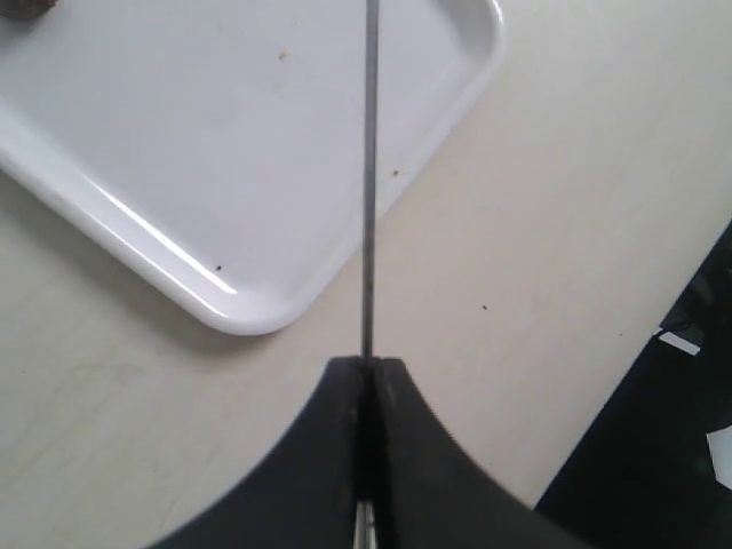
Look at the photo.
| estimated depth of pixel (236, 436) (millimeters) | 235 |
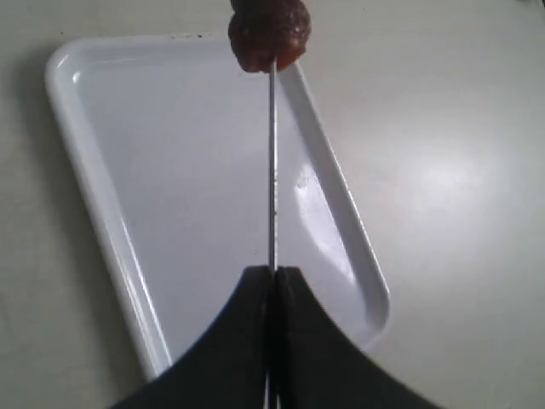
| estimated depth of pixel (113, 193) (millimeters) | 251 |
